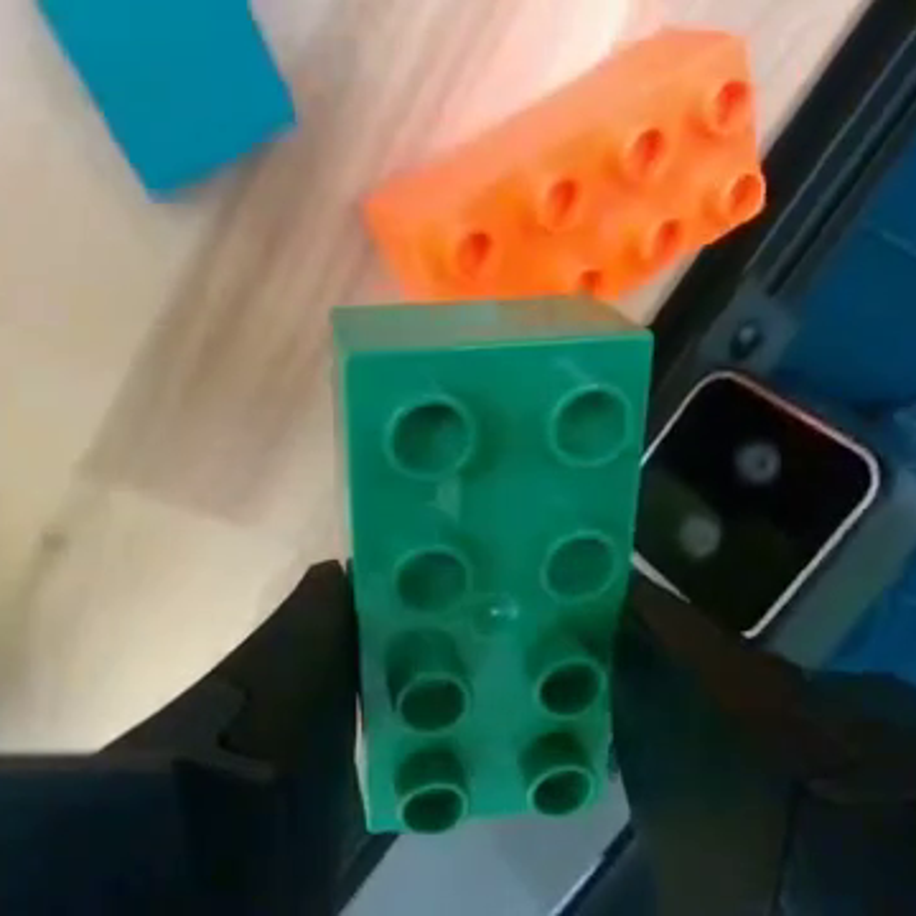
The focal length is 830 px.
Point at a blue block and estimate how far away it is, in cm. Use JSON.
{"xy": [174, 59], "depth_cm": 10.6}
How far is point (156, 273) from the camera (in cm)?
13.2
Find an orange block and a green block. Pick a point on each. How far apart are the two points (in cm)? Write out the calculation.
Orange block: pixel (609, 179), depth ≈ 13.2 cm
Green block: pixel (489, 393), depth ≈ 7.9 cm
Difference across the image ≈ 4.7 cm
Depth difference = 13.2 - 7.9 = 5.3 cm
Total distance = sqrt(difference across the image^2 + depth difference^2) = sqrt(4.7^2 + 5.3^2) = 7.1 cm
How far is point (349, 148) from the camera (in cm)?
13.4
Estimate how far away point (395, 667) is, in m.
0.091
